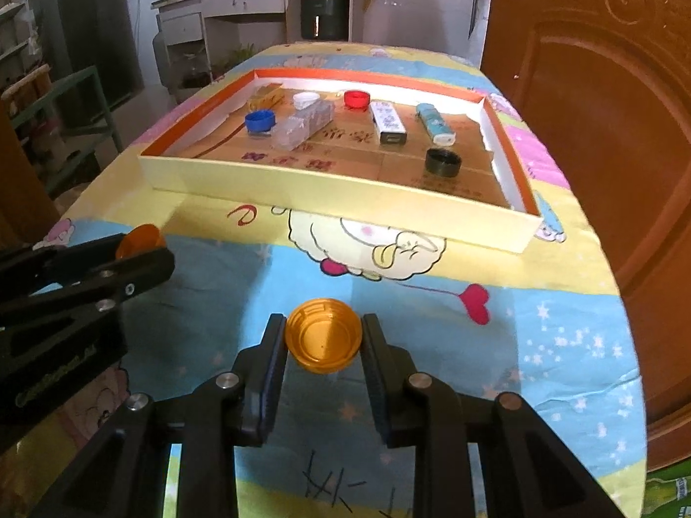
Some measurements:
To set a block down between the blue cap near x=260, y=119 and the yellow-orange cap near x=145, y=237 in the image, which side of the blue cap near x=260, y=119 should it go on, right or left?
a: right b: left
-> b: left
If I add a logo on one half, which half makes it overlap the yellow-orange cap near x=145, y=237, left or right?
a: right b: left
-> b: left
If the image is read out row by row starting from the top, is the yellow cap near x=324, y=328 reached after the yellow-orange cap near x=145, y=237?
a: yes b: no
-> a: yes
If someone denied that the yellow-orange cap near x=145, y=237 is nearer the camera than the blue cap near x=260, y=119, would they be right or wrong?
a: wrong b: right
-> a: wrong
